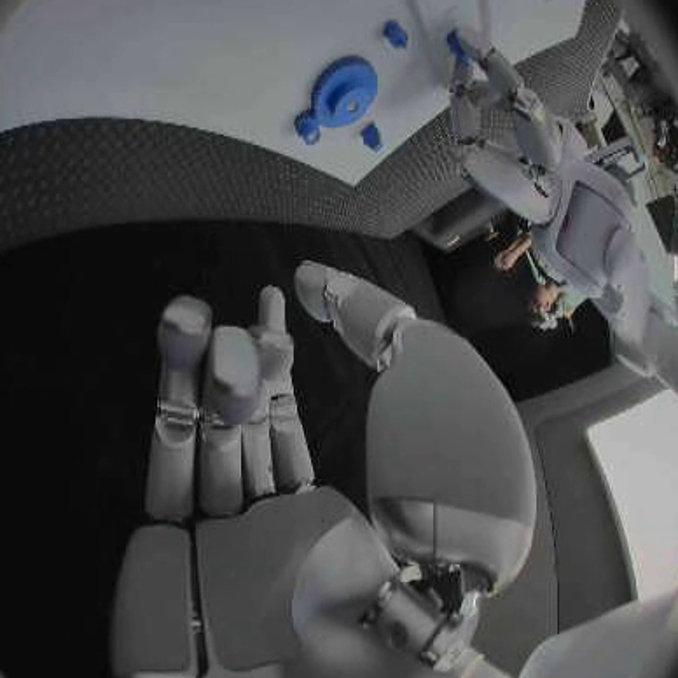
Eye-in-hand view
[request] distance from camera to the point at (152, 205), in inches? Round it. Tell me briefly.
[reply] Around 6 inches.
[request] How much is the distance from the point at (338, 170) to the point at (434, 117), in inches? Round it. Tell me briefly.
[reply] Somewhere around 6 inches.
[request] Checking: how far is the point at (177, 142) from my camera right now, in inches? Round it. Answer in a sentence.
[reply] It's 5 inches away.
